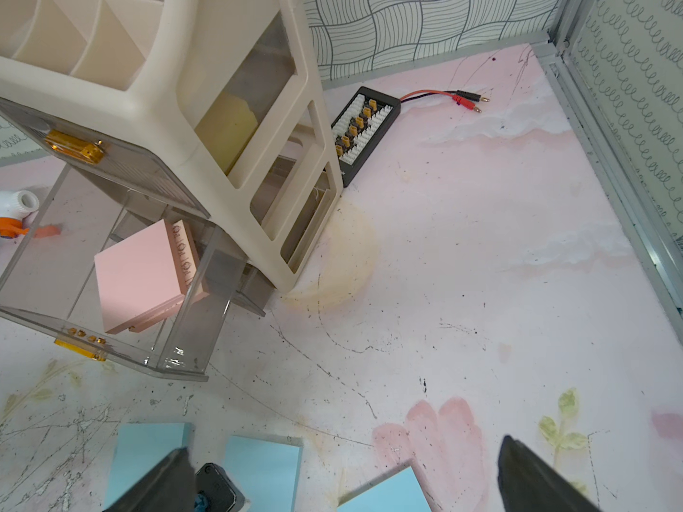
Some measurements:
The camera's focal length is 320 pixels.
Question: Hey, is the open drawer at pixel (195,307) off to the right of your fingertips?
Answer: Nope

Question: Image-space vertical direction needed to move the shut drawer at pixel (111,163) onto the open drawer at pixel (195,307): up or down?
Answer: Down

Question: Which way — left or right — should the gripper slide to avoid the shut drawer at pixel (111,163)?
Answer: Right

